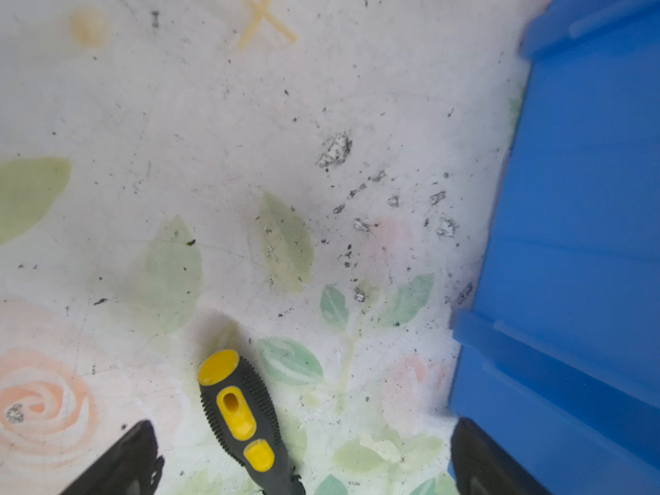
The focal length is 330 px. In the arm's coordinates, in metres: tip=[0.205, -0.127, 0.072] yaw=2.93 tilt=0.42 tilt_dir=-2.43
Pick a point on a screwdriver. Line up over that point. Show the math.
Screwdriver: at (250, 433)
Going straight down, the gripper lands at: (271, 355)
Gap right in the picture ~ -0.012 m
Gap up in the picture ~ -0.019 m
Picture right, in the arm's axes = (cos(yaw), sin(yaw)) = (cos(2.93), sin(2.93)) = (-0.978, 0.210)
Picture up, in the arm's axes = (-sin(yaw), cos(yaw)) = (-0.210, -0.978)
Move = gap right * picture right + gap up * picture up = -0.012 * (-0.978, 0.210) + (-0.019) * (-0.210, -0.978) = (0.016, 0.016) m
New position = tip + move = (0.205, -0.127) + (0.016, 0.016) = (0.221, -0.111) m
Distance to move = sqrt(0.016**2 + 0.016**2) = 0.023 m
Already lined up (within 0.02 m)? 0.023 >= 0.02, so no
